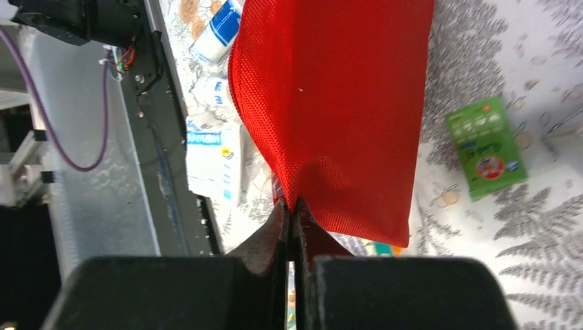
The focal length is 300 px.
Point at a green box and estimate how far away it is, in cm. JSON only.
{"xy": [488, 146], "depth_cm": 20.5}
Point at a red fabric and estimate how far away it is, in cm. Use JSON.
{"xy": [331, 103], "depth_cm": 13.7}
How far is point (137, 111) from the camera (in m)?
0.469
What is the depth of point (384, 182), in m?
0.177
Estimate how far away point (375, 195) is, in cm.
17.2
